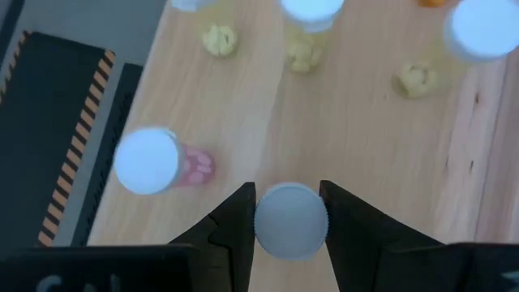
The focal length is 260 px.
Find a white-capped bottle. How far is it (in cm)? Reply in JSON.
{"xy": [289, 221], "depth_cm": 9.2}
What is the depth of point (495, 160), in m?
0.29
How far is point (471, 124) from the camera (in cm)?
29.4
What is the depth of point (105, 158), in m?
0.60
